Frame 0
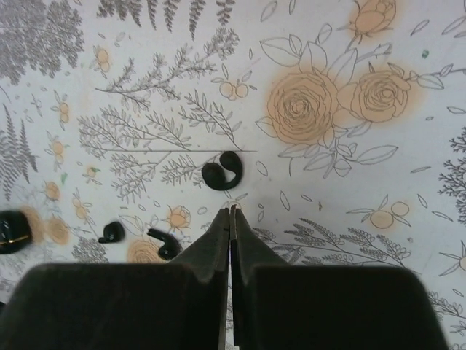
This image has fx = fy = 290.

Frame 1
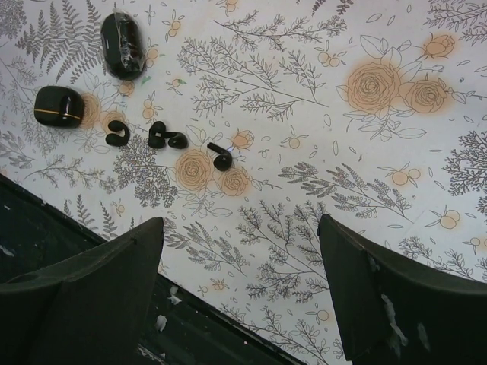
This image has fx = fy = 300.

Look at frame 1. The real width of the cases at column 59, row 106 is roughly 5.2cm.
